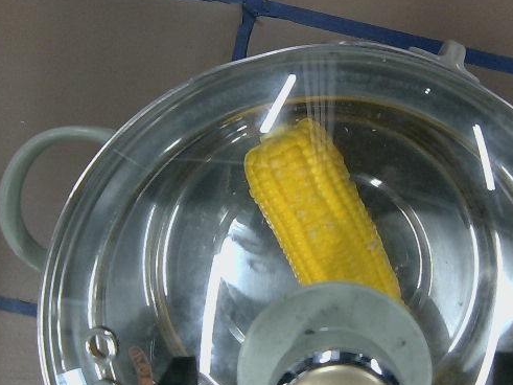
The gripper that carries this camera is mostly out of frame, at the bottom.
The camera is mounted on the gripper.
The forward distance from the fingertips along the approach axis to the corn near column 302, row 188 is 8.0 centimeters.
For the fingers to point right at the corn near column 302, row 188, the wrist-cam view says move up.
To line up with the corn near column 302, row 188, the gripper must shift left.
